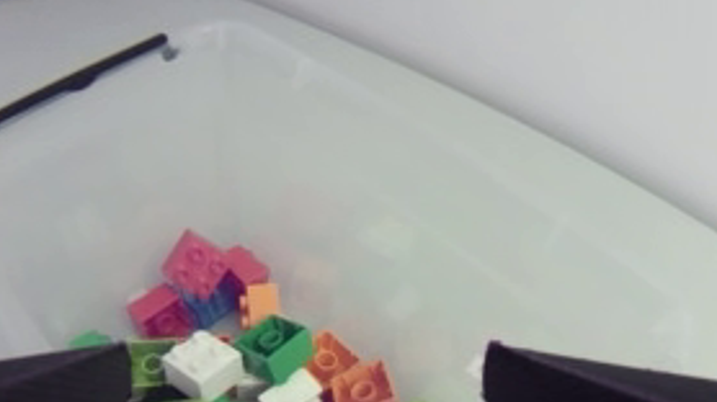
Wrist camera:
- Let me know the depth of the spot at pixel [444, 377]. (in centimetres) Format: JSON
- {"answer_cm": 29.4}
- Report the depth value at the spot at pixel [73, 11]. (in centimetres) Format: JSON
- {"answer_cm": 68.4}
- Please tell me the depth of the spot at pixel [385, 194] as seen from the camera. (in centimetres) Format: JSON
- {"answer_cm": 27.3}
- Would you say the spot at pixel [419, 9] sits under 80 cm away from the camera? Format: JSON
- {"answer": true}
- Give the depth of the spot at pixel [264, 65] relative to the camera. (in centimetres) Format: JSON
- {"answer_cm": 29.5}
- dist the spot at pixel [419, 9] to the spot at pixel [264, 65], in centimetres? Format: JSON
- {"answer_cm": 33.5}
